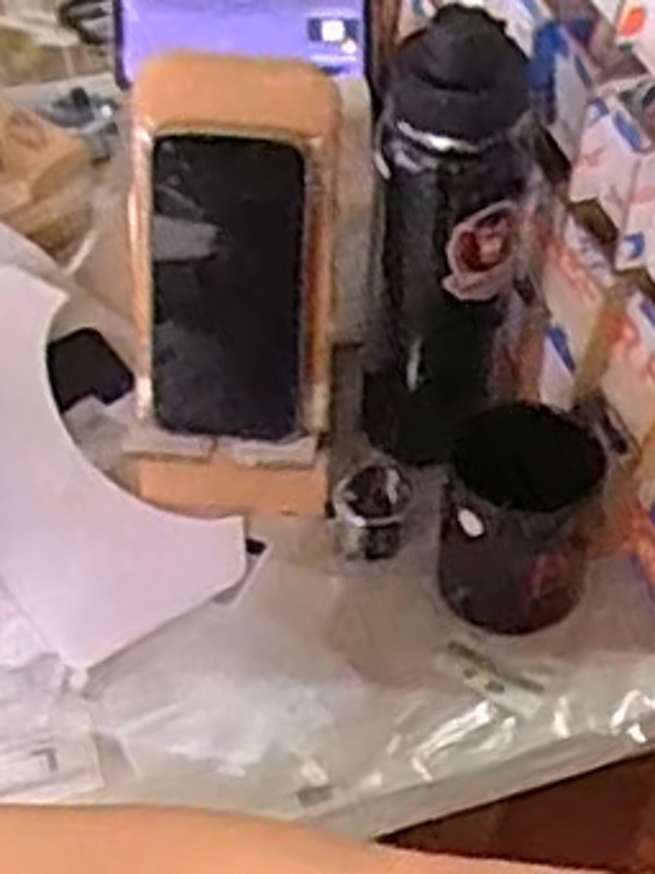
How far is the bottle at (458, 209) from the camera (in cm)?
78.0
